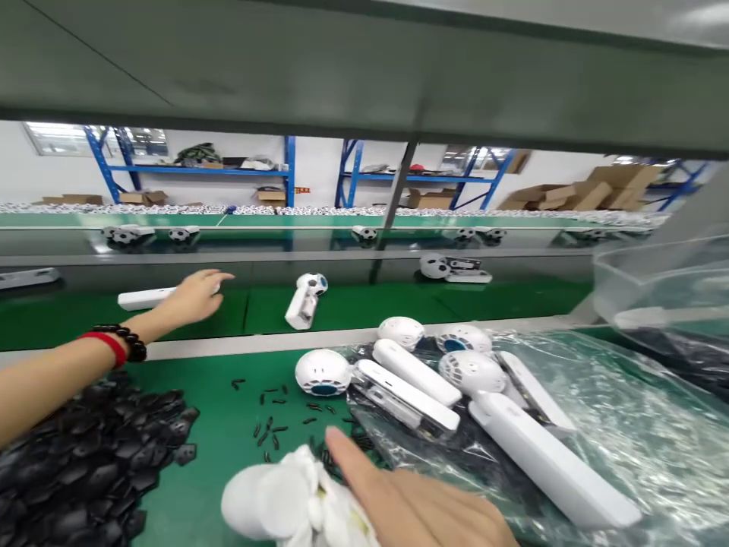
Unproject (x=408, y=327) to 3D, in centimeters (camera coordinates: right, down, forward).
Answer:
(5.7, 10.0, 35.7)

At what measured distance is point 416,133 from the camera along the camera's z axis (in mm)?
966

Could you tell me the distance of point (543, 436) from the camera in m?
0.256

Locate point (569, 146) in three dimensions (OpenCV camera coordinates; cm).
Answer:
(77.7, -66.5, 116.3)

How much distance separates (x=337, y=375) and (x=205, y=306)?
0.211 meters

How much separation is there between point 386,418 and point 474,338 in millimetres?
180

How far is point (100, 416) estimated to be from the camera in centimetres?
18.5

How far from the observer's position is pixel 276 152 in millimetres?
2563

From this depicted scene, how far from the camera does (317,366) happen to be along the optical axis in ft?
0.842

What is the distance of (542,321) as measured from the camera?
541 mm

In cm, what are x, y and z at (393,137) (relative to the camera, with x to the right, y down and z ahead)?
(10.1, -69.3, 96.1)

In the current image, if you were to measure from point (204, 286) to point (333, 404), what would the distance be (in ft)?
0.884

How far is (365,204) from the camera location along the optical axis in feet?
10.902

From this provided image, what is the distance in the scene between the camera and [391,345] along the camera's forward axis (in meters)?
0.328

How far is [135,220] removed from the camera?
2.959 m
